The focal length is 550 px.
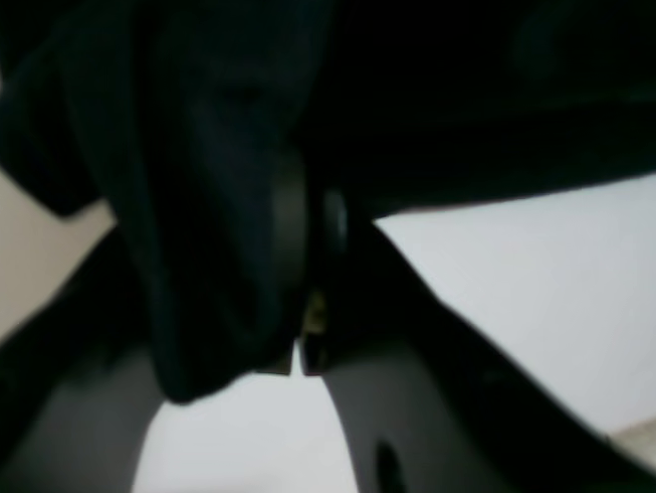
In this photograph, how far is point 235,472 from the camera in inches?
5.78

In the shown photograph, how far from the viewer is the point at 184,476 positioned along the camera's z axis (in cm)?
14.6

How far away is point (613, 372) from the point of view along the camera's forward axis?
0.532 feet

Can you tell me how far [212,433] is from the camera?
0.463ft

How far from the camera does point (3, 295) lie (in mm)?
120

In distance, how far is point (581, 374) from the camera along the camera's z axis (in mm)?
162

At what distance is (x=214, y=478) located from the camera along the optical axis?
0.482 ft
